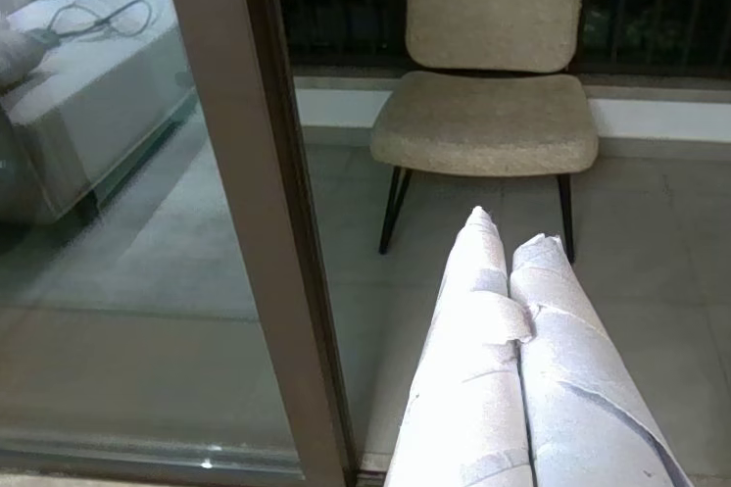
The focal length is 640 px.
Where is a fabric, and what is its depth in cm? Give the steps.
Position in the image: (462, 125)
Endpoints: (376, 122), (594, 127)
Span in pixels = sqrt((594 - 376)**2 + (127 - 122)**2) = 218 px
Actual span ~ 61.6 cm
Distance = focal length * actual span / span in pixels = 640 * 61.6 / 218 = 180.8 cm
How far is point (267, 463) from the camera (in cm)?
132.7
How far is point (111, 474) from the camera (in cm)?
134.4
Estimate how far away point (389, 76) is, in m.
2.304
